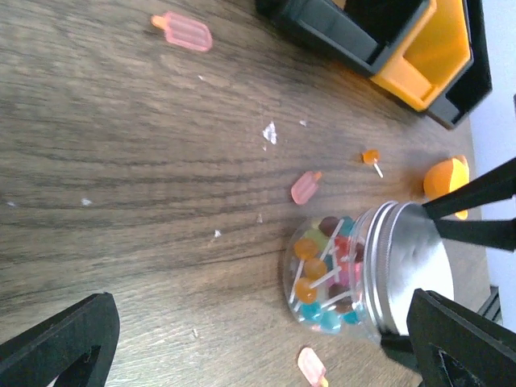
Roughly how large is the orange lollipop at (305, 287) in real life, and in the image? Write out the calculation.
Real size: about 1.6 cm
Edge pixels: (305, 277), (305, 303)
Apparent size = 303 - 277 = 26 px
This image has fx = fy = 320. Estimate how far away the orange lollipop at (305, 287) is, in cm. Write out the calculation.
Depth = focal length * real size / apparent size = 320 * 1.6 / 26 = 19.7 cm
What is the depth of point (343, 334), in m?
0.18
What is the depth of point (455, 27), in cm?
32.4
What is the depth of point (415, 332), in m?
0.09
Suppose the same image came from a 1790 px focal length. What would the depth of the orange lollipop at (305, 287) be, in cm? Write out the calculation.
Depth = focal length * real size / apparent size = 1790 * 1.6 / 26 = 110.2 cm
